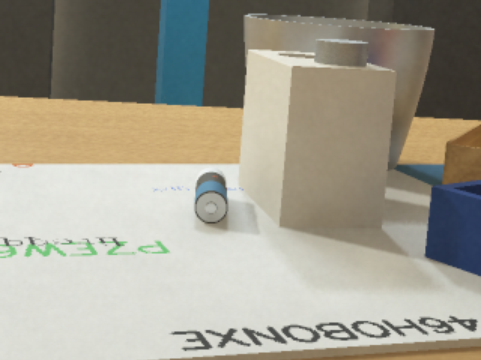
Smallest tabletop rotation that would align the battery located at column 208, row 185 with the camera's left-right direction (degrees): 88
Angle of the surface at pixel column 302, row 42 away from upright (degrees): 5
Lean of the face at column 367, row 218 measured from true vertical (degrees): 0
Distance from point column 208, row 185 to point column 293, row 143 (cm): 4.2
